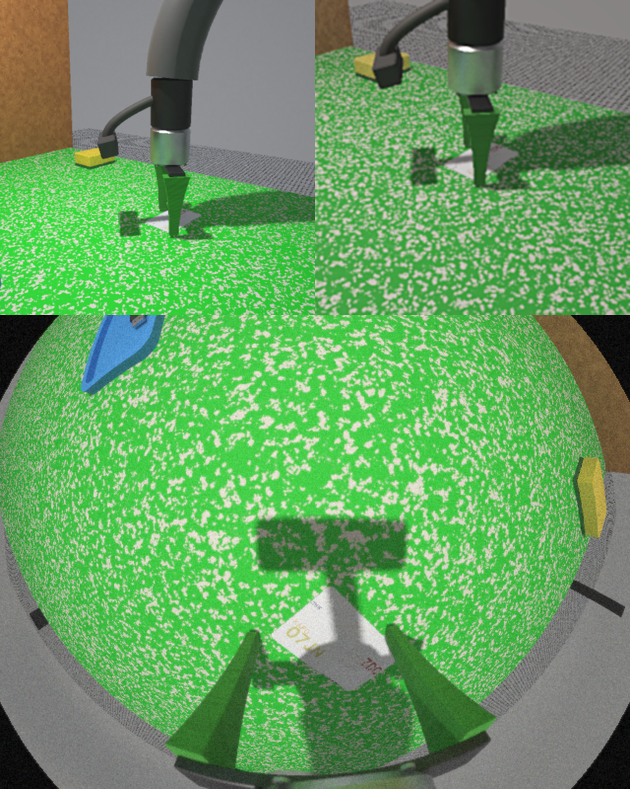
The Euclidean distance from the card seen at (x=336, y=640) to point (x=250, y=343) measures 20.2 cm.
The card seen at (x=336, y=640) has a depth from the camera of 13.7 cm.
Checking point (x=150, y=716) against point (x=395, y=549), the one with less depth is point (x=395, y=549).
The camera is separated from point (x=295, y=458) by 10.8 cm.
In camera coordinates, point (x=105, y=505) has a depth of 10.7 cm.
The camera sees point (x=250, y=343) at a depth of 8.6 cm.
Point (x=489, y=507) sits 11.8 cm from the camera.
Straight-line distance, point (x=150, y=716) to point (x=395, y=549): 35.8 cm.
